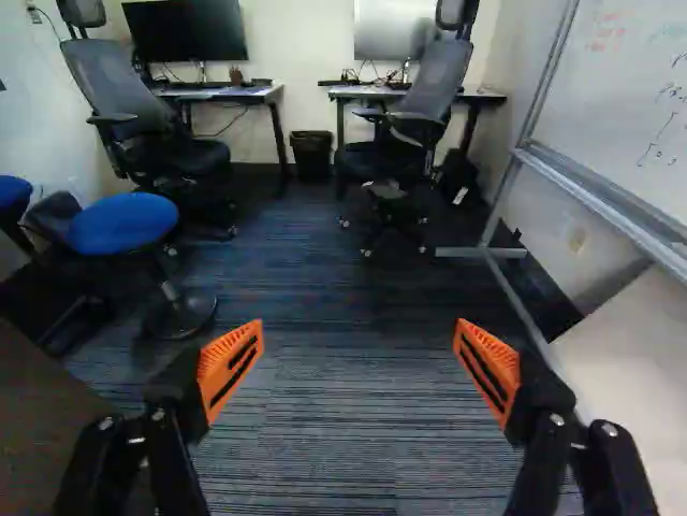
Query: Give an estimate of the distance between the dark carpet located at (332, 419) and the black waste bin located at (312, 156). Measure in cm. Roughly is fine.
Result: about 211 centimeters
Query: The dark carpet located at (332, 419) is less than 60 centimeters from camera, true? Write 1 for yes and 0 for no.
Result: 0
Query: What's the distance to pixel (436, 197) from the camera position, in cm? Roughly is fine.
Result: about 221 centimeters
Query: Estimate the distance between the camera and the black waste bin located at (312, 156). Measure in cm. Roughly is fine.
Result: about 230 centimeters
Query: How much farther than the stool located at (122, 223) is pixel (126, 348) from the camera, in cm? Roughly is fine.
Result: about 27 centimeters
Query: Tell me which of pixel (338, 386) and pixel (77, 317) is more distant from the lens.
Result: pixel (77, 317)
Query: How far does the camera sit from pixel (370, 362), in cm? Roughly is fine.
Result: about 106 centimeters
